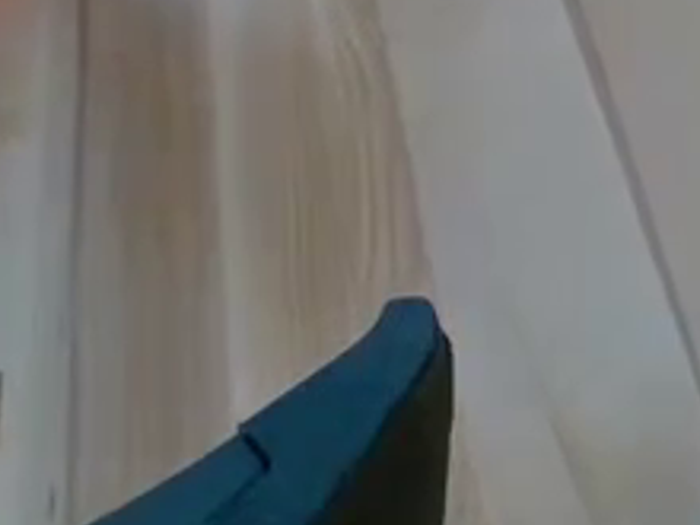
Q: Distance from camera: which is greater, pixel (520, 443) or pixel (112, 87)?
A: pixel (112, 87)
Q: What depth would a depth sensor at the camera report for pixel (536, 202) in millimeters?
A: 214
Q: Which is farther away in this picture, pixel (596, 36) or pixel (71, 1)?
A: pixel (71, 1)
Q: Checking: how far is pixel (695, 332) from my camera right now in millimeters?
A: 189
